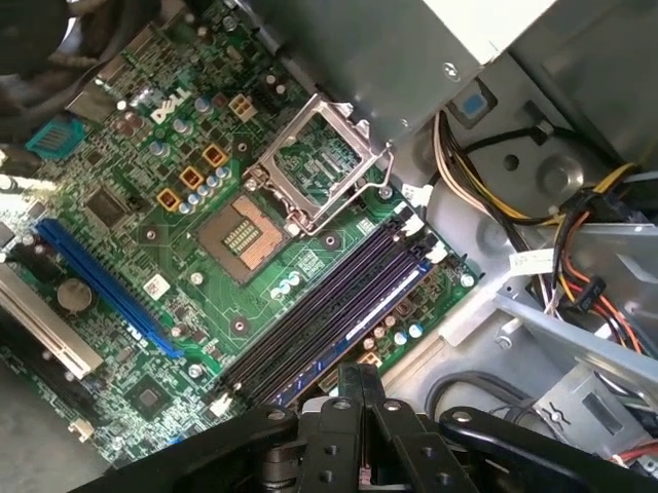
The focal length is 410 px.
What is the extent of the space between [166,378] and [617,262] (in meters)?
0.257

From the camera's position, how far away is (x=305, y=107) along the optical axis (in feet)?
0.699

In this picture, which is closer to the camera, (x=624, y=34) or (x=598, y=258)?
(x=624, y=34)

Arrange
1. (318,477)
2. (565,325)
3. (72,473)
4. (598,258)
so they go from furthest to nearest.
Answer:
(72,473) > (598,258) > (565,325) > (318,477)

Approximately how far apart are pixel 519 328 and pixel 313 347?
0.134 metres

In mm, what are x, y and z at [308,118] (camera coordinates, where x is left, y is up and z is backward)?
(11, 71, -217)

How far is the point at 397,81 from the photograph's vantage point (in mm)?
145

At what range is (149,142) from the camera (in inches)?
9.29

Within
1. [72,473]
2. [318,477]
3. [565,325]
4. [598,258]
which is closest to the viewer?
[318,477]

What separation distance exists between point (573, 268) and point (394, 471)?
179 mm

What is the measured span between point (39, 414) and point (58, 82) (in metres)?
0.192

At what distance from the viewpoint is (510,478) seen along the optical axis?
0.094 metres

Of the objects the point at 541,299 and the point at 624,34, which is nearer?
the point at 624,34

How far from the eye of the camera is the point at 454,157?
231 millimetres

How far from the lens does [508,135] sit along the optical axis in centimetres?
24.6

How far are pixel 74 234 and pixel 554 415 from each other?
0.286m

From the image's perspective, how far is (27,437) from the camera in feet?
0.743

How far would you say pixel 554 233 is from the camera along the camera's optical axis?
9.37 inches

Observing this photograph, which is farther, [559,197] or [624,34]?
[559,197]

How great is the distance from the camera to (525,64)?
0.245 m

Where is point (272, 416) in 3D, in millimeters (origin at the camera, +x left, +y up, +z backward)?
(15, -43, -106)

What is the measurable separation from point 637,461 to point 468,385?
9.2cm

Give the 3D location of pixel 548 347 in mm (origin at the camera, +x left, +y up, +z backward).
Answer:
(-134, -59, -246)
